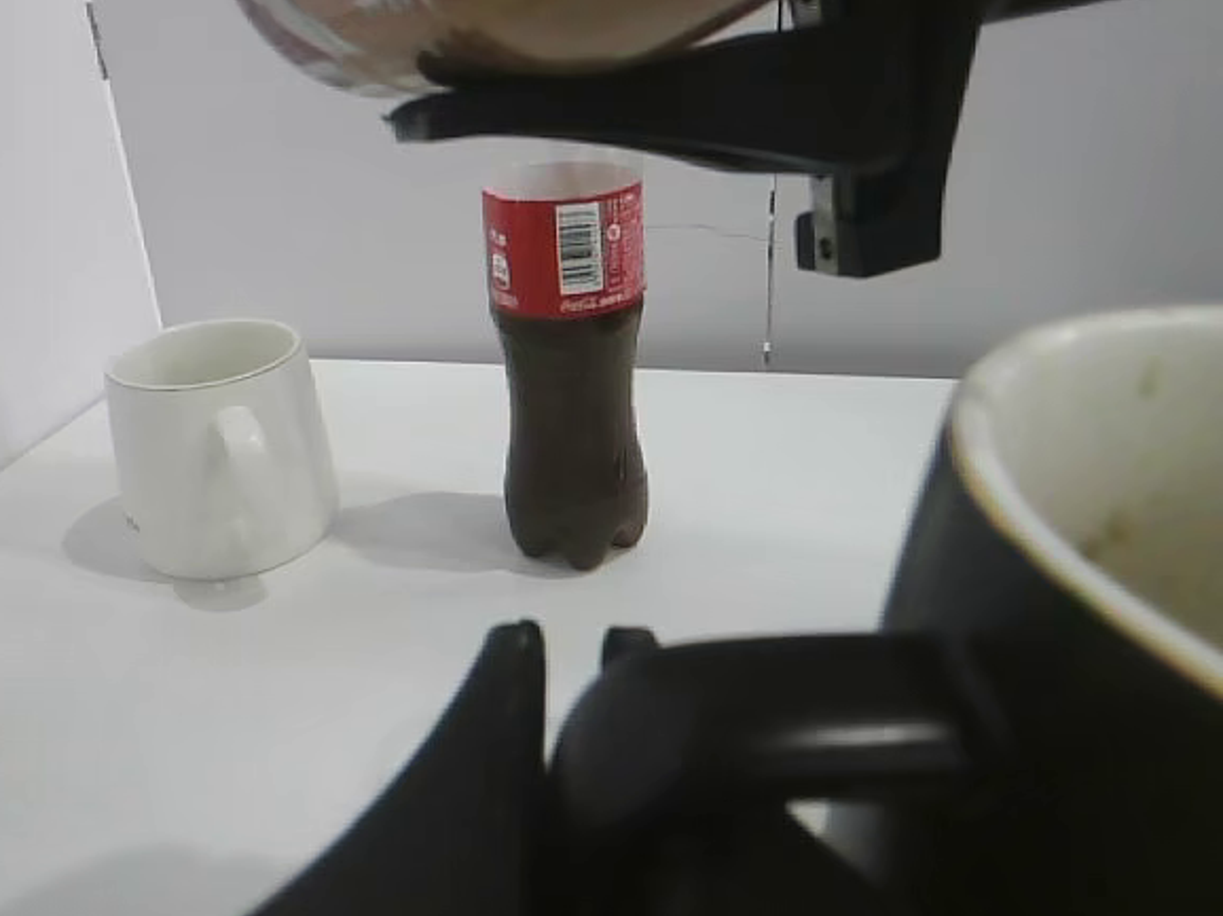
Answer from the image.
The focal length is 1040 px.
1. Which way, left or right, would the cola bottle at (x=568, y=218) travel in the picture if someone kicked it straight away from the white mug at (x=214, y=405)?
Right.
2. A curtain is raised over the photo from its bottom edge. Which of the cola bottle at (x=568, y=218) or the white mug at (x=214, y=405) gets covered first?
The white mug.
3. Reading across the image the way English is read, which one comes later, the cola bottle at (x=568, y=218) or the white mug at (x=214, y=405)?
The cola bottle.
